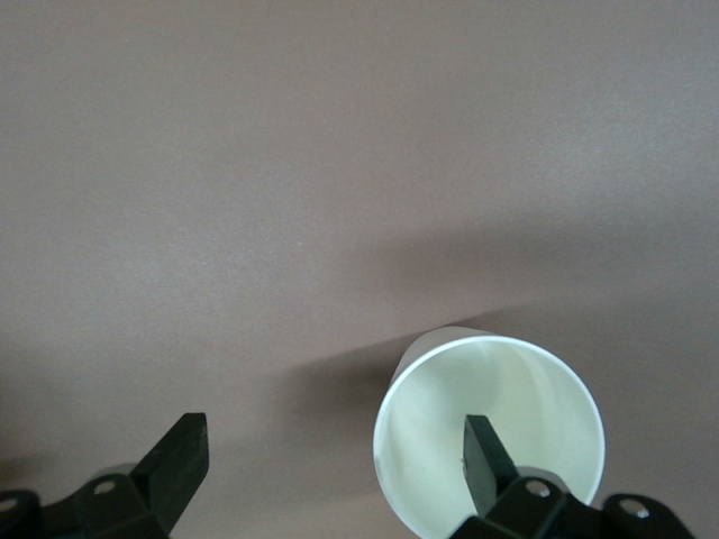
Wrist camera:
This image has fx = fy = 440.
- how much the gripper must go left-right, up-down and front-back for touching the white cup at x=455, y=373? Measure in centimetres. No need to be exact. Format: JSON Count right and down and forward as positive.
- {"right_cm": 6, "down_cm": -1, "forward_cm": 6}
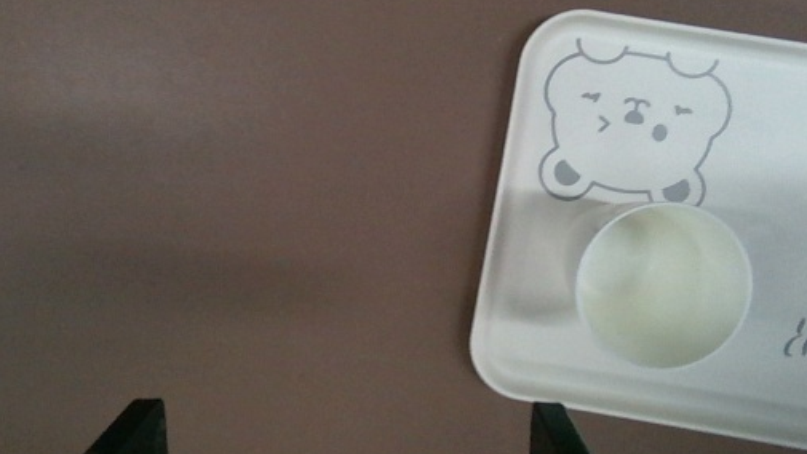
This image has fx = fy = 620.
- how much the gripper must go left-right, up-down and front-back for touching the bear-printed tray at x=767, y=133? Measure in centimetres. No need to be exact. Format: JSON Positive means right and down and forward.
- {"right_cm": 22, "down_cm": -8, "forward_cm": 19}
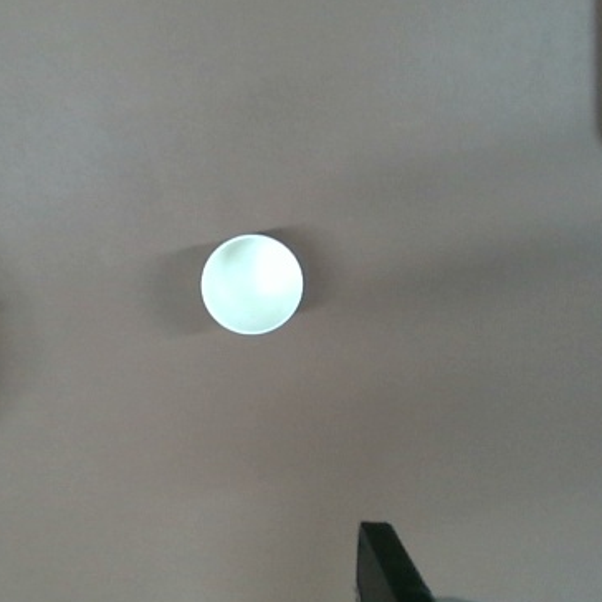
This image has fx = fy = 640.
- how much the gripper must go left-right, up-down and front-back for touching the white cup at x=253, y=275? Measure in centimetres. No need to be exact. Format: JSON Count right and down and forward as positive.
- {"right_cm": 5, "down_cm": -6, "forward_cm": 37}
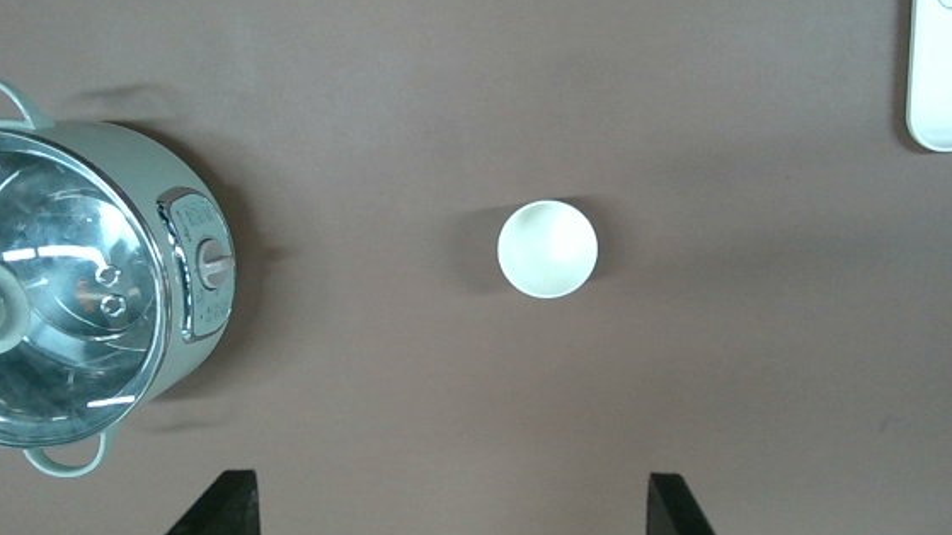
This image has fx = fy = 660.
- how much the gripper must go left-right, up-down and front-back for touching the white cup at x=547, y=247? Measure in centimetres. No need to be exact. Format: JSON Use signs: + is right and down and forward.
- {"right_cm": 5, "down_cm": -4, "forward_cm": 37}
